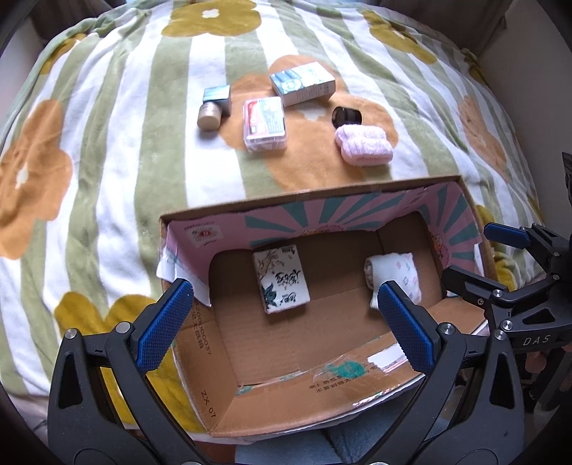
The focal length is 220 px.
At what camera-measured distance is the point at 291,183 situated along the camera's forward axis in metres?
0.28

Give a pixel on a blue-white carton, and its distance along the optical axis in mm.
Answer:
(302, 82), 287 mm

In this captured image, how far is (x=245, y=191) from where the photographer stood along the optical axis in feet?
0.86

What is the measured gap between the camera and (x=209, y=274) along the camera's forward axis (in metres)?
0.23

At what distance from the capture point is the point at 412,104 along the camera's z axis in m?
0.35

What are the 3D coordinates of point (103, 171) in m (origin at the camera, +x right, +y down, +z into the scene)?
(-0.271, -0.076, 0.238)

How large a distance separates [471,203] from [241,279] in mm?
294

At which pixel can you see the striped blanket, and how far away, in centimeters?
(107, 161), 24.2 centimeters

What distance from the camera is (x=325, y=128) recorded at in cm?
30.3

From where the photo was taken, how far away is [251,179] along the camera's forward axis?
10.53 inches

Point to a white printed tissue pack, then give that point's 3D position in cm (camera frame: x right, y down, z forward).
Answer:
(281, 283), at (-0.6, 6.3, 22.5)

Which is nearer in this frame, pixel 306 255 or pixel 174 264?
pixel 174 264

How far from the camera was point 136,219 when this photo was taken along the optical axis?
0.23 m

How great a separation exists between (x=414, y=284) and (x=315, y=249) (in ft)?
0.44

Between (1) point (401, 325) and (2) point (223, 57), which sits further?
(2) point (223, 57)

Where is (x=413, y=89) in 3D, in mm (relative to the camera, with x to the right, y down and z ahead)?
(280, -294, 366)

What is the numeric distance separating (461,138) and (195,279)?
1.893 ft

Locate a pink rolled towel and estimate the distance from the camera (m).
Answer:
[365,144], 0.273 m

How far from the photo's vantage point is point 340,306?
9.56 inches

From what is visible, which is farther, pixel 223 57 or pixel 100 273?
pixel 223 57

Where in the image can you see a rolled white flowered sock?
[393, 273]

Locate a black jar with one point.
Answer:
(346, 116)

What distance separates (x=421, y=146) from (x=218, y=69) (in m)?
0.38
